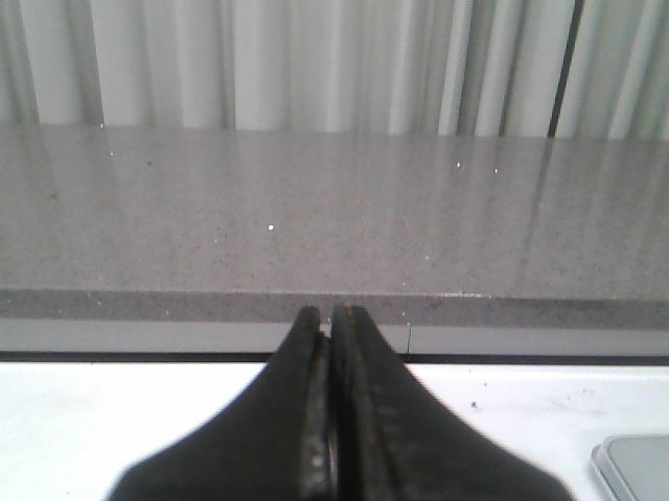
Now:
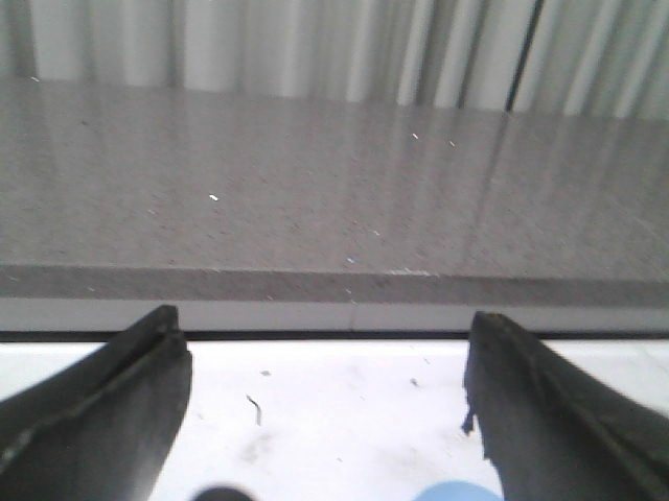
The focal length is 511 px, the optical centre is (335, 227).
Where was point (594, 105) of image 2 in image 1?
[639, 129]
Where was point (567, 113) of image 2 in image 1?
[612, 137]
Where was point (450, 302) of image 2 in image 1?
[503, 323]
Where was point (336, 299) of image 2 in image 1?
[391, 321]
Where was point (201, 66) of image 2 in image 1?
[251, 107]
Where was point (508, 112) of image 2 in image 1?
[551, 138]
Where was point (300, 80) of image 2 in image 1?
[344, 116]
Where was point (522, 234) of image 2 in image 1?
[573, 256]
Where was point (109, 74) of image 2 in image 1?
[167, 118]
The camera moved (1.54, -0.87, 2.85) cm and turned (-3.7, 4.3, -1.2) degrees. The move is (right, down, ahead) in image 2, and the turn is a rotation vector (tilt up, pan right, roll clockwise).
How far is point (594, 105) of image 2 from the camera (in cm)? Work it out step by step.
Same point in image 1: (639, 129)
Lens distortion: small
Without the rotation = (639, 129) rotated by (3.7, -4.3, 1.2) degrees = (595, 105)
Shift in x = 595 − 594 = 1 px, too small to triangulate
Depth by eye ≈ 115.3 cm
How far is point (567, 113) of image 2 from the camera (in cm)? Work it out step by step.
Same point in image 1: (612, 137)
Lens distortion: small
Without the rotation = (612, 137) rotated by (3.7, -4.3, 1.2) degrees = (569, 112)
Shift in x = 569 − 567 = 2 px, too small to triangulate
Depth by eye ≈ 113.3 cm
